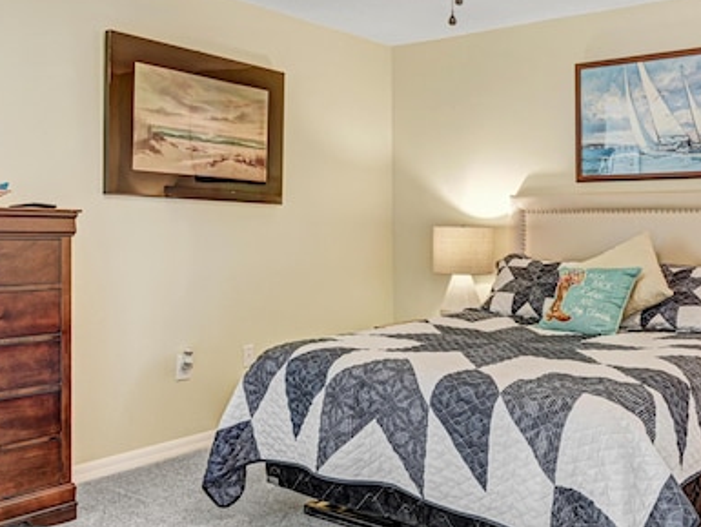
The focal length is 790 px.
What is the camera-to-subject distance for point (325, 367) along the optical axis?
2861 millimetres

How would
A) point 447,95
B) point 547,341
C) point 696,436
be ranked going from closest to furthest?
point 696,436, point 547,341, point 447,95

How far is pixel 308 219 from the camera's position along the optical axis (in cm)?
468

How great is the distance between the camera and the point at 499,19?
449 centimetres

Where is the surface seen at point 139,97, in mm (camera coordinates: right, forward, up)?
(-977, 3738, 772)

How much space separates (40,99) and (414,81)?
96.5 inches

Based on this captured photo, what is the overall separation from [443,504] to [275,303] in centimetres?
222

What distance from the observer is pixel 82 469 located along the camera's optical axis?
3.60m

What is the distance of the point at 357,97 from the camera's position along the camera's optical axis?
4979 millimetres

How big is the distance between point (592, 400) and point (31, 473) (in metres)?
2.02

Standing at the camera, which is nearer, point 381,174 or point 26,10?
point 26,10

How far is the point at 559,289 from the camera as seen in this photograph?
145 inches

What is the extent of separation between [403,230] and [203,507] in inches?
99.0

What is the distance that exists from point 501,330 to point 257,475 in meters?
1.24

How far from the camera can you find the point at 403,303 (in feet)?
17.3

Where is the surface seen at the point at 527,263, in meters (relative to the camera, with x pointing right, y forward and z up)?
(0.93, 4.12, 0.00)

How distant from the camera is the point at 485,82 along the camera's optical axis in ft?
15.6

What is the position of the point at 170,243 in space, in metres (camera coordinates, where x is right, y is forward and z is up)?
(-0.87, 3.95, 0.10)

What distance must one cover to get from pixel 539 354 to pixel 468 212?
6.82ft

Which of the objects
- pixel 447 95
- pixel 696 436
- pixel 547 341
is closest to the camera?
pixel 696 436

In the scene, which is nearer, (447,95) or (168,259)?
(168,259)

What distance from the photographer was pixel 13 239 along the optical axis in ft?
9.62

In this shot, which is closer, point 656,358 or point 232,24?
point 656,358
